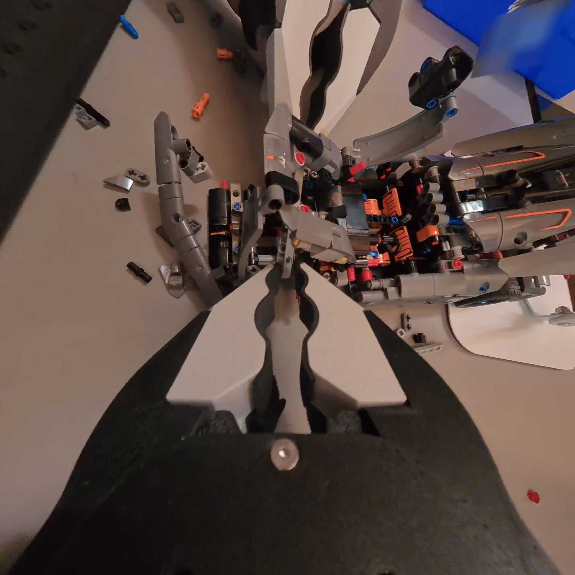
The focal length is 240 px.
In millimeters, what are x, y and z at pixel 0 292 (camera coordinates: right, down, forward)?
(-161, 3, 135)

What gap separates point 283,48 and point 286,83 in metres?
0.015

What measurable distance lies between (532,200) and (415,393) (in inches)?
6.83

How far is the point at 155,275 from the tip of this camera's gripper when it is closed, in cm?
8.9

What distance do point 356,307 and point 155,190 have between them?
165 millimetres

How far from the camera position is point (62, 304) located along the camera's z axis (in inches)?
5.61

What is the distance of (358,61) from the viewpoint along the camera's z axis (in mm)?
154

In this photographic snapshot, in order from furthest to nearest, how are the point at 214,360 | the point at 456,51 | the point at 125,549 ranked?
the point at 456,51
the point at 214,360
the point at 125,549

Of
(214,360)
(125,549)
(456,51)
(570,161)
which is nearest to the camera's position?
(125,549)

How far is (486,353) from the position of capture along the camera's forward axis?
21.8 cm

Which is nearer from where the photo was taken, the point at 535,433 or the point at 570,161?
the point at 570,161

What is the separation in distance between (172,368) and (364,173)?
0.171 m

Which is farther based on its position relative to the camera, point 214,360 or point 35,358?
point 35,358

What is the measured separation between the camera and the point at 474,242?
0.162 metres

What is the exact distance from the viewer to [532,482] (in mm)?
201

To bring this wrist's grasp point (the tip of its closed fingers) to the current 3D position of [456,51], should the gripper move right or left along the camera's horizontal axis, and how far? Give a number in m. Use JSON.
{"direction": "right", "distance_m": 0.077}

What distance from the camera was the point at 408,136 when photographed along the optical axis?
147mm

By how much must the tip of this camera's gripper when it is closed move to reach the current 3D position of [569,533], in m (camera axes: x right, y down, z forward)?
(0.231, 0.217, 0.046)

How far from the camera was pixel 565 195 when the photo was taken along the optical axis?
15.3 centimetres

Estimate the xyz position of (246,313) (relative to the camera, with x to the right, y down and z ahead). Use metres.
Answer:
(-0.016, 0.010, 0.093)

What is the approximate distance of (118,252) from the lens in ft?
0.517

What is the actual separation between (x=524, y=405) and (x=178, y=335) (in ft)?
0.983

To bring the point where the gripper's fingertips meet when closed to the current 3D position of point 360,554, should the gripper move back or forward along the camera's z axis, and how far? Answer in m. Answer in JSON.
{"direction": "back", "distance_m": 0.115}

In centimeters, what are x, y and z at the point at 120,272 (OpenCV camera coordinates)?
(-10.7, -1.0, 15.5)

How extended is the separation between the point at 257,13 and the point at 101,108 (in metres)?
0.127

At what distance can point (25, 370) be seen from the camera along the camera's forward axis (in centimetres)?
13.1
